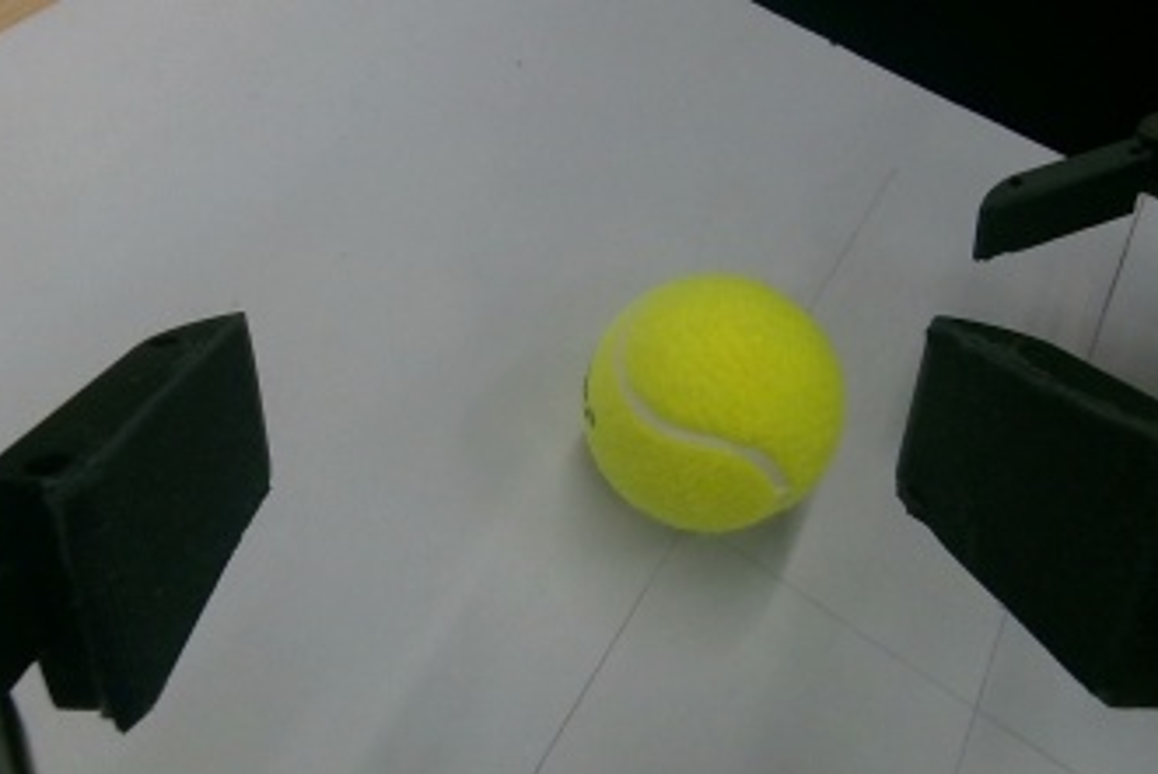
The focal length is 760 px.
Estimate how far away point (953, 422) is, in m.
0.09
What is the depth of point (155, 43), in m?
0.28
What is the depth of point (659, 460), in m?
0.18
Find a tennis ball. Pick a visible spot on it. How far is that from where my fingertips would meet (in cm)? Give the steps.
Where the fingertips would meet: at (568, 387), depth: about 10.8 cm
Tennis ball: at (711, 376), depth: about 17.2 cm
Forward = object depth - fingertip depth = 17.2 - 10.8 = 6.4 cm
Right of the fingertips: about 3.5 cm
Down from the fingertips: about -0.5 cm
Straight-line distance = sqrt(forward^2 + right^2 + down^2) = sqrt(6.4^2 + 3.5^2 + (-0.5)^2) = 7.3 cm
